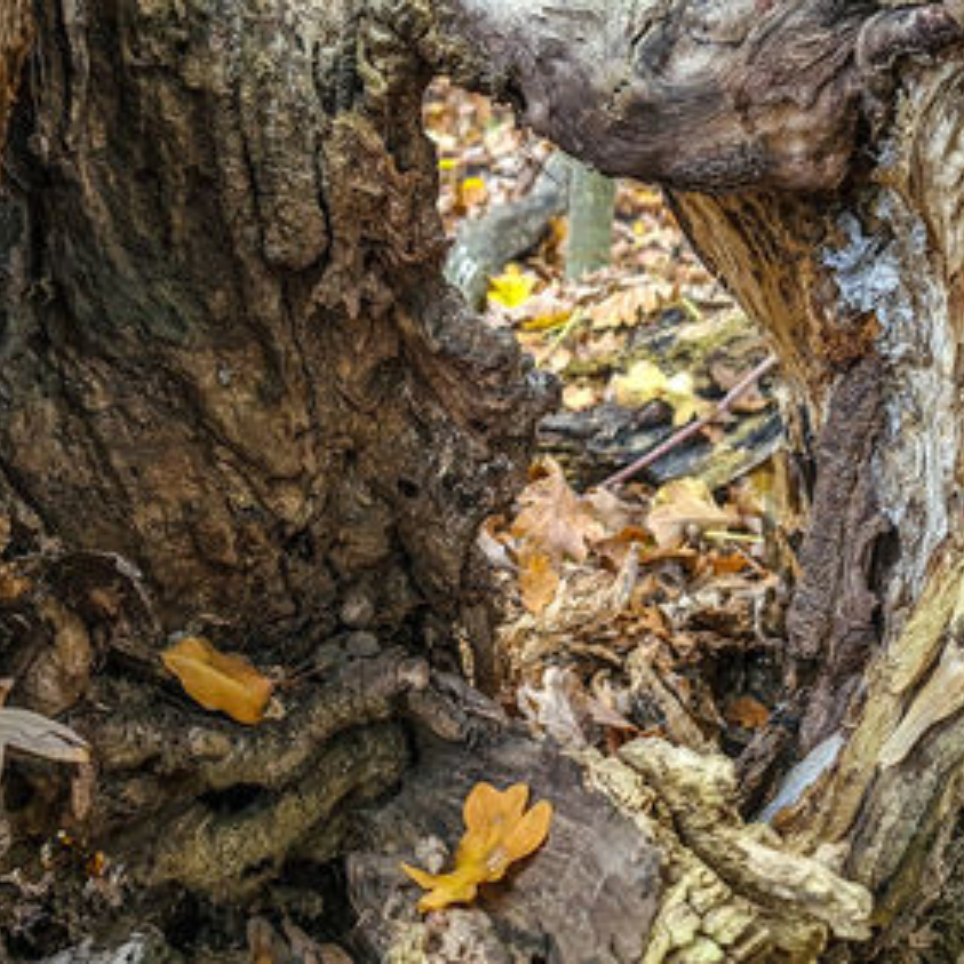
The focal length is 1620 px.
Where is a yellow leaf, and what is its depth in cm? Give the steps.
Position in the image: (485, 845)
Endpoints: (420, 907), (526, 783)
Span in the image = √((526 − 420)² + (907 − 783)²) = 163 px
Physical span ≈ 6.8 cm
Depth = focal length × physical span ÷ span in the image = 1620 × 6.8 ÷ 163 = 67.6 cm
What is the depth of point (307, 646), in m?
0.762
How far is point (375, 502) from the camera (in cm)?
75.1
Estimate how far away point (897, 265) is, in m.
0.674
